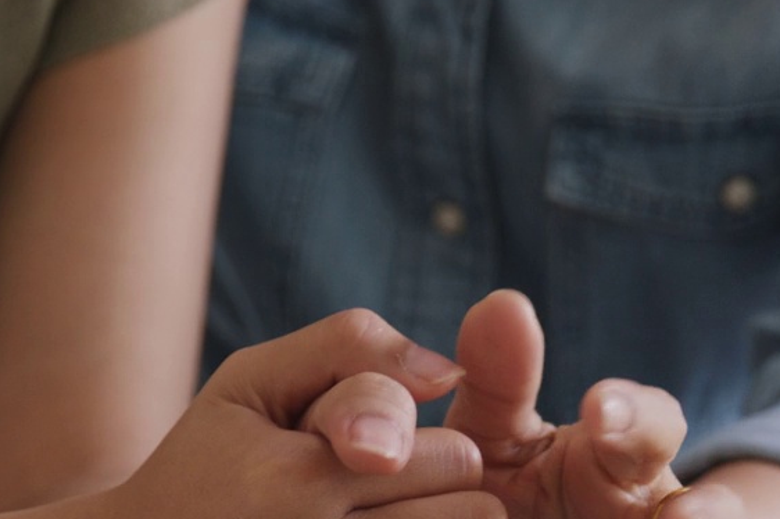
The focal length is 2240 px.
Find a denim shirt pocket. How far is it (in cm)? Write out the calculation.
Location: (673, 242)
Edge pixels: (571, 401), (730, 110)
Size in the image = √((730 − 571)² + (401 − 110)²) = 332 px
True size ≈ 12.1 cm
Distance = focal length × true size / size in the image = 2240 × 12.1 / 332 = 81.6 cm
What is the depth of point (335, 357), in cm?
57.8
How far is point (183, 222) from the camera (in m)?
0.750
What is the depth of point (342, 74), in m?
0.831
